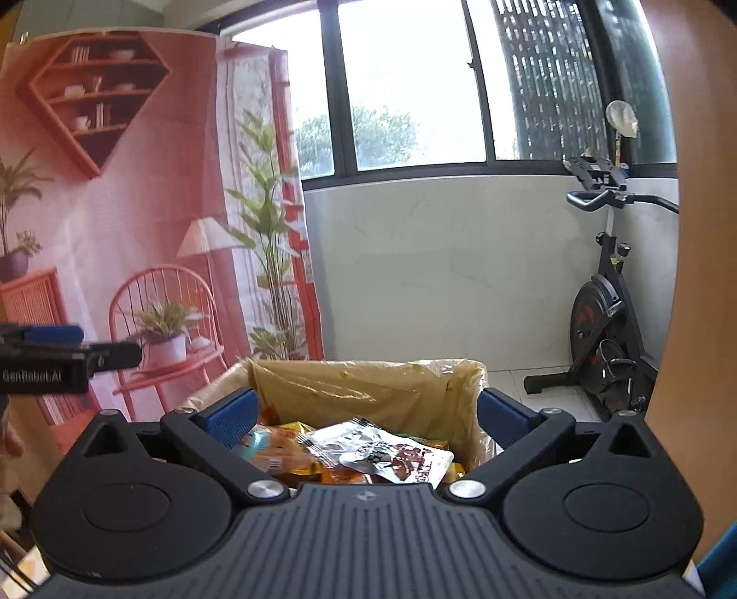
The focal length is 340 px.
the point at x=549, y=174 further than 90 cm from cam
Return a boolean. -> true
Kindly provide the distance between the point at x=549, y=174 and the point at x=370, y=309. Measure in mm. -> 1144 mm
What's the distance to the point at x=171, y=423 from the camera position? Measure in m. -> 0.073 m
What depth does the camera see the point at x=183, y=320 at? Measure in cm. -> 109.9 cm
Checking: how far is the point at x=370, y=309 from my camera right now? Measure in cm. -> 177.6 cm
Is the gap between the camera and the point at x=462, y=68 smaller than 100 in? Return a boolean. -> true
